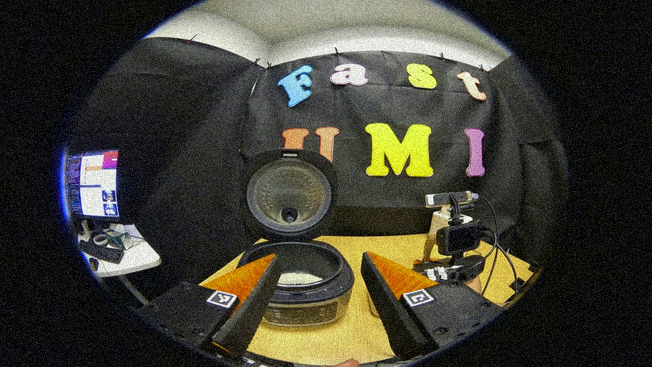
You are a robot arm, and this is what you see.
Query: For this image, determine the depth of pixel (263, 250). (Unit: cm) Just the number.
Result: 30.6
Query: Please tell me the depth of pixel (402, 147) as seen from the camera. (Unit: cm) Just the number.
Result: 72.8
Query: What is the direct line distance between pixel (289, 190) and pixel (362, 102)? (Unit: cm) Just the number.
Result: 71.1
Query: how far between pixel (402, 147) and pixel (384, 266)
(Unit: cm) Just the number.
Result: 74.2
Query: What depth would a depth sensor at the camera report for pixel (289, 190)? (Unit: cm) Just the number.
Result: 35.6
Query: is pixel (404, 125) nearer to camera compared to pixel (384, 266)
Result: No.
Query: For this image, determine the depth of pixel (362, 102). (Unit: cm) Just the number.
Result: 77.9
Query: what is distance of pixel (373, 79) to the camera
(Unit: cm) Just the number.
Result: 75.7
